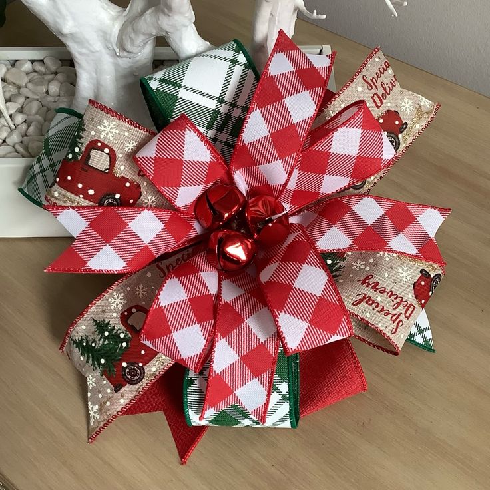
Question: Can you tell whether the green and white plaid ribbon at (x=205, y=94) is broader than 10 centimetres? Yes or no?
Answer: no

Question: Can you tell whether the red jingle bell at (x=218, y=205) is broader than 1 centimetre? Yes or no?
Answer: yes

